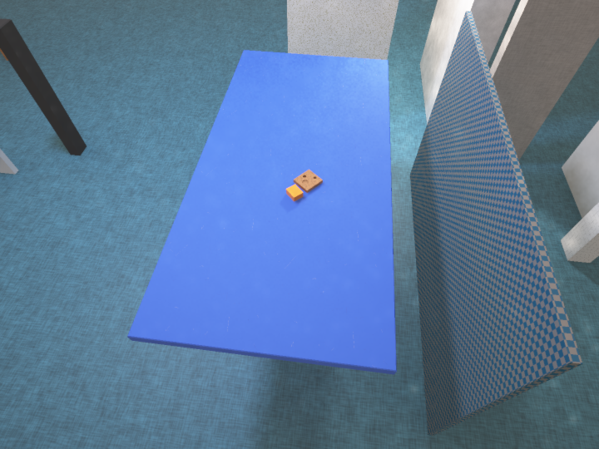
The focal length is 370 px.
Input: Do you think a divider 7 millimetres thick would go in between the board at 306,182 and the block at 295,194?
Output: Yes
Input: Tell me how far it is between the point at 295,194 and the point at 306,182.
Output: Approx. 67 millimetres
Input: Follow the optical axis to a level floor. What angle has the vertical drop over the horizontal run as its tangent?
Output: Approx. 54 deg
